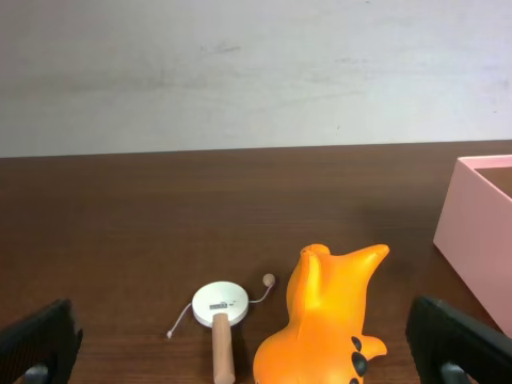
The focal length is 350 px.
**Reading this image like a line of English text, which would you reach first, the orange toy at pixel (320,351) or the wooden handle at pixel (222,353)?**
the wooden handle

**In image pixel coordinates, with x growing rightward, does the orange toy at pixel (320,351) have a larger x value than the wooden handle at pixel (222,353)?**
yes

